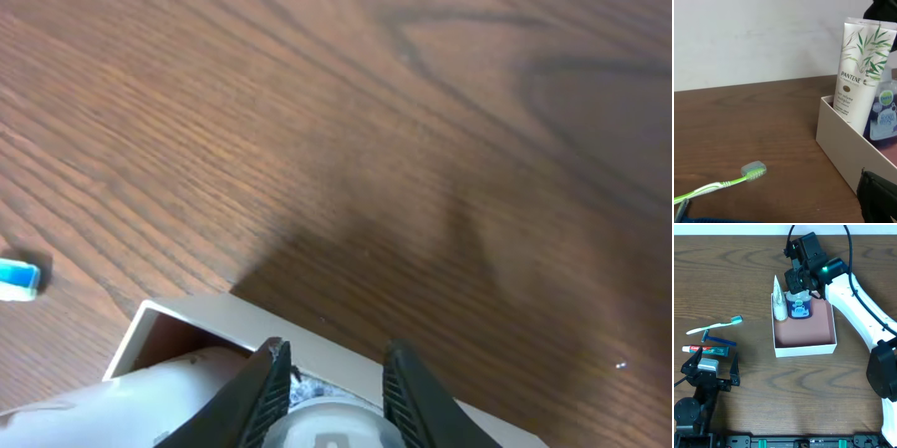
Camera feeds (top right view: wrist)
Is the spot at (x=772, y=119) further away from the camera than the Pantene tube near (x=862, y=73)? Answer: yes
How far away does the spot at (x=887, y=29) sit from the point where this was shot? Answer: 24.1 centimetres
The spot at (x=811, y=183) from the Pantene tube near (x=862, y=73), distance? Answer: 17.1 centimetres
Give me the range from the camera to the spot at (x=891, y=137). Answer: 35.5 centimetres
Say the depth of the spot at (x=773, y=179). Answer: 31.1 centimetres
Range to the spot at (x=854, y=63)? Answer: 27.6 centimetres
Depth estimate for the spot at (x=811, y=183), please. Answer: 31.0 centimetres
